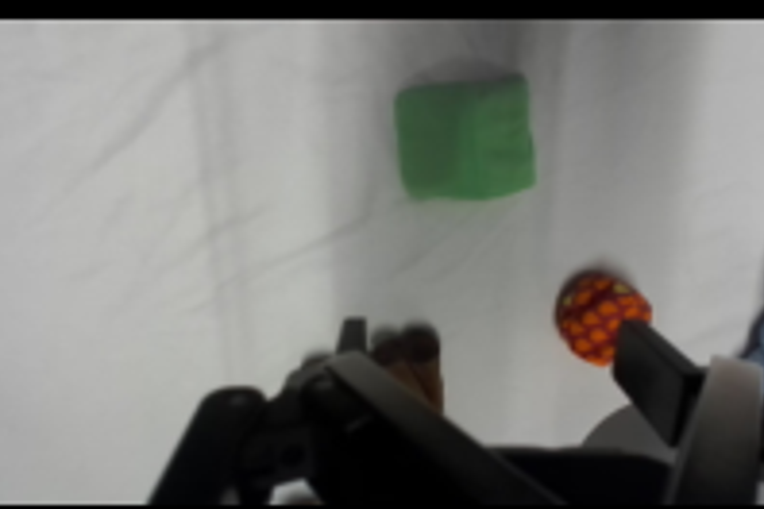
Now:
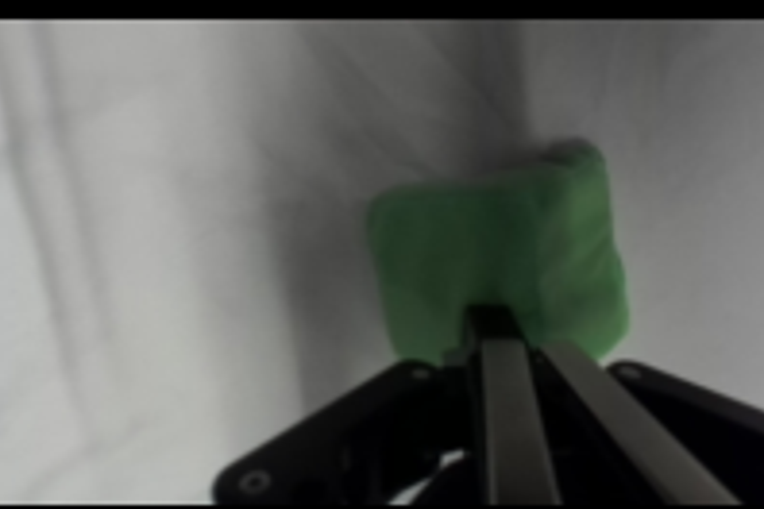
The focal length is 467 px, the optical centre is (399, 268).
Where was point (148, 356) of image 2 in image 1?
[271, 169]
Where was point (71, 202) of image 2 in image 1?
[242, 79]
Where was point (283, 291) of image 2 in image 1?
[346, 140]
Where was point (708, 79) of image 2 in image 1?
[593, 43]
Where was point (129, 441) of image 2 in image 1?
[255, 216]
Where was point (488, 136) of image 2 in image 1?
[466, 64]
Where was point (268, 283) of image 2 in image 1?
[338, 135]
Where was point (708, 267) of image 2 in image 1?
[584, 154]
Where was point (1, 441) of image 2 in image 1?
[190, 207]
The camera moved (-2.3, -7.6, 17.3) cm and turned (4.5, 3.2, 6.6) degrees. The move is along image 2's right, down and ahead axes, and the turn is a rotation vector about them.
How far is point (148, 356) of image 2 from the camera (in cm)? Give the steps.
In image 1: (271, 169)
Lens distortion: small
With the camera's turn undone = (271, 169) rotated by (-4.5, -3.2, -6.6) degrees = (236, 222)
Parallax in y = 222 - 356 = -134 px
Pixels from centre = 222 - 268 = -46 px
Depth = (focal length · move down - pixels from centre · move ahead) / parallax = (467 · (-7.6) - (-46) · 17.3) / (-134) = (-3549.2 - (-795.8)) / (-134) = -2753.4 / (-134) = 20.5 cm
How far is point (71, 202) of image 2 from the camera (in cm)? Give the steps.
In image 1: (242, 79)
Lens distortion: small
With the camera's turn undone = (242, 79) rotated by (-4.5, -3.2, -6.6) degrees = (198, 137)
Parallax in x = 198 - 71 = 127 px
Pixels from centre = 198 - 399 = -201 px
Depth = (focal length · move right - pixels from centre · move ahead) / parallax = (467 · (-2.3) - (-201) · 17.3) / 127 = (-1074.1 - (-3477.3)) / 127 = 2403.2 / 127 = 18.9 cm
